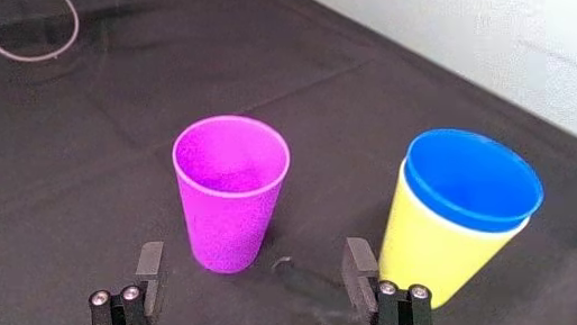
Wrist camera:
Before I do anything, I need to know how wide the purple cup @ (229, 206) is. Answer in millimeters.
58 mm

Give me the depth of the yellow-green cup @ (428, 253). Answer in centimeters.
22.6 cm

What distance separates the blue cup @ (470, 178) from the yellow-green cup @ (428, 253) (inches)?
2.2 in

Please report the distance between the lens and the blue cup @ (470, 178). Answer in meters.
0.250 m

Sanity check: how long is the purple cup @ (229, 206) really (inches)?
3.7 in

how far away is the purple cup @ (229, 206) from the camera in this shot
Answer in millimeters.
222 mm

